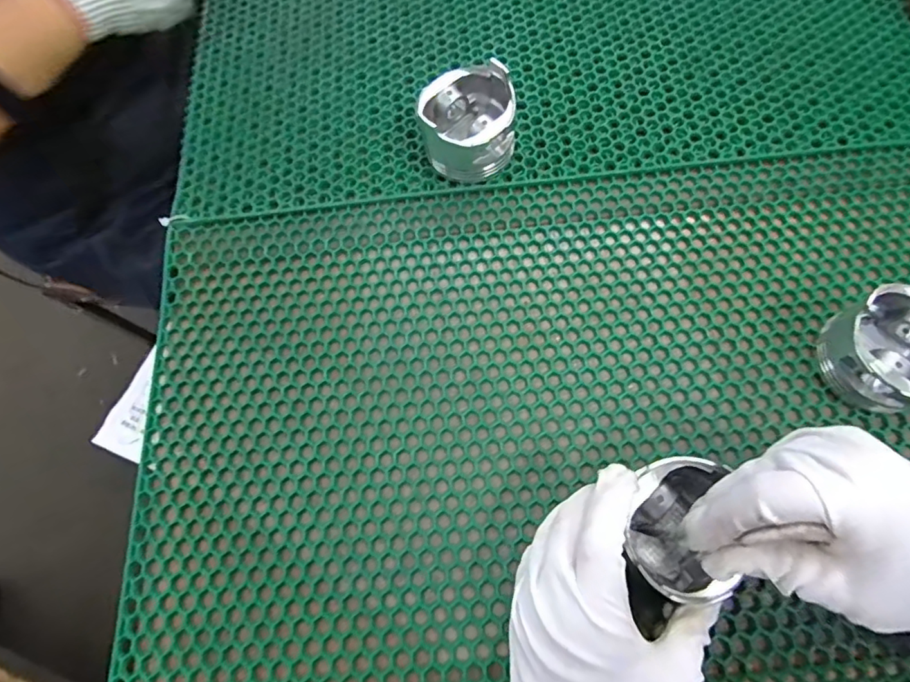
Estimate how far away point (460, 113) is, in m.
0.365
